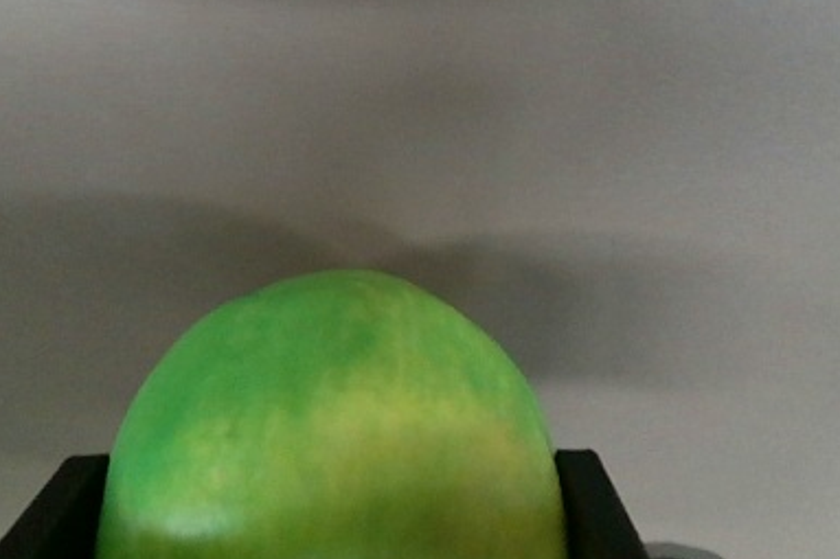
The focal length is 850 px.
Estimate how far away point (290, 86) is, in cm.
17.0
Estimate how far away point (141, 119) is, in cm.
17.6
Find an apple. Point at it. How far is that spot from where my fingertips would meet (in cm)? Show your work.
Where the fingertips would meet: pixel (333, 476), depth ≈ 16.4 cm
Apple: pixel (332, 514), depth ≈ 11.8 cm
Ahead = object depth − fingertip depth = 11.8 − 16.4 = -4.6 cm
Right of the fingertips ≈ 0.3 cm
Down from the fingertips ≈ -1.1 cm
Total distance = √(ahead² + right² + down²) = √((-4.6)² + 0.3² + (-1.1)²) = 4.7 cm
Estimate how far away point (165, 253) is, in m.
0.190
